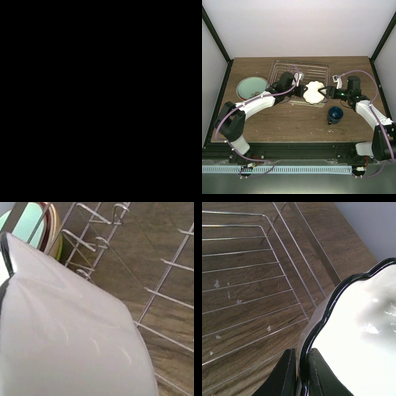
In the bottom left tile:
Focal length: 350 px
<question>Compute the depth of point (55,340) in camera coordinates. [cm]</question>
<answer>Depth: 7 cm.</answer>
<question>what depth is point (62,362) at
[cm]</question>
<answer>The camera is 7 cm from point (62,362).</answer>
<question>Could you tell me how far apart point (55,340) and point (139,347) really are (cm)?</question>
<answer>roughly 3 cm</answer>
<question>What's the range from the camera to point (109,337) (cm)?</question>
<answer>Maybe 9 cm.</answer>
